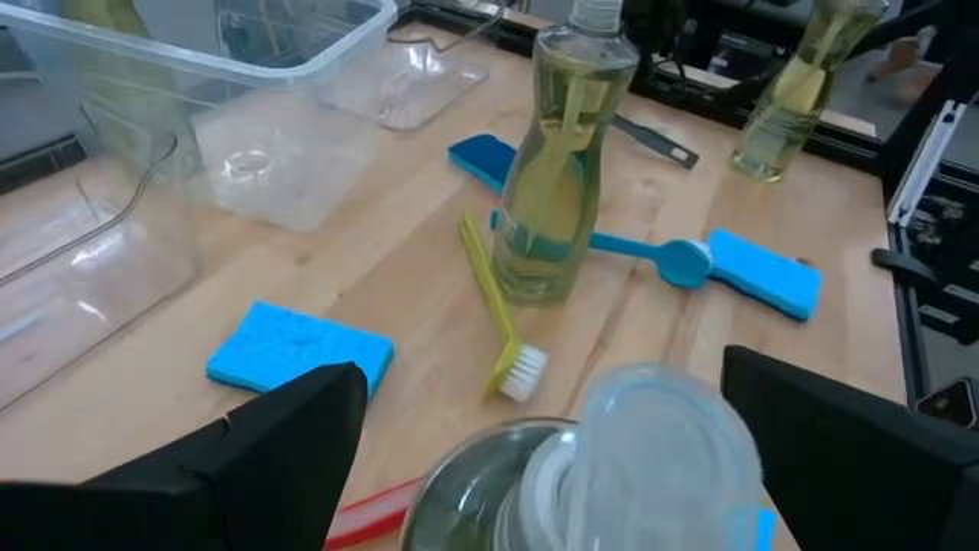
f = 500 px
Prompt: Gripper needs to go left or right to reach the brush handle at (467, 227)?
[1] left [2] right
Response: 1

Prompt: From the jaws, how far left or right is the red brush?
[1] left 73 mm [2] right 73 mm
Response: 1

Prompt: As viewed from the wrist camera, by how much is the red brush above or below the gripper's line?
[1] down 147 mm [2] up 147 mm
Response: 1

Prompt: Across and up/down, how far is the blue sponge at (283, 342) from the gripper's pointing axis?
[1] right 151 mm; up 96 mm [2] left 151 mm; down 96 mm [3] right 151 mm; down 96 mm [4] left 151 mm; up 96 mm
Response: 2

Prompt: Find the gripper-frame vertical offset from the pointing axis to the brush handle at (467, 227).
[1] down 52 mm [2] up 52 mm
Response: 1

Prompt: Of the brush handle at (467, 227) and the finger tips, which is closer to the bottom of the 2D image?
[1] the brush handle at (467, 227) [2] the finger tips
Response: 2

